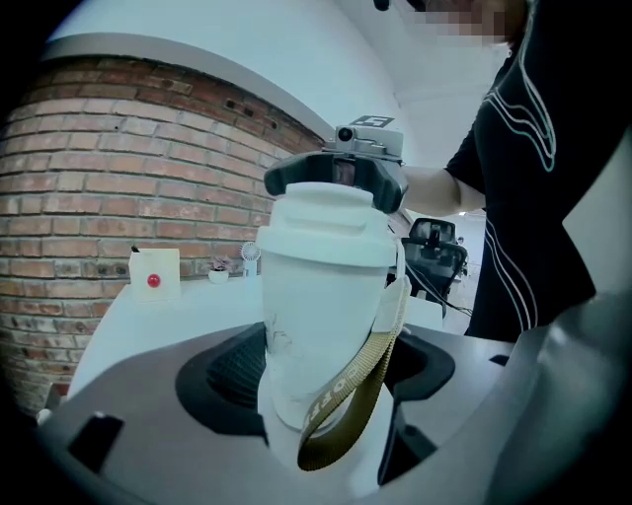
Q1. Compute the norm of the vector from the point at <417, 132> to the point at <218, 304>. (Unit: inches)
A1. ~107.6 in.

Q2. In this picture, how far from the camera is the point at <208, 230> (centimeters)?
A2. ~41.0 cm.

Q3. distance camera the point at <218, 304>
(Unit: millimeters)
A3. ~296 mm.

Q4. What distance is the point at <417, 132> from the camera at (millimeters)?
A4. ~1531 mm.

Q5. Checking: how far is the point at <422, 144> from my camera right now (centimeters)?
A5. ~160.8 cm.

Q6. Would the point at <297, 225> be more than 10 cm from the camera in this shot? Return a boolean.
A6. False

